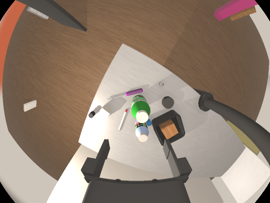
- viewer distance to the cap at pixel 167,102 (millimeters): 355
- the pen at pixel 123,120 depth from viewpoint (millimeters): 385
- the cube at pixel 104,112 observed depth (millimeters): 345
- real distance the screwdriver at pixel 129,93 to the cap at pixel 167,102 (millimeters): 146
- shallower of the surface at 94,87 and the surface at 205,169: surface at 205,169
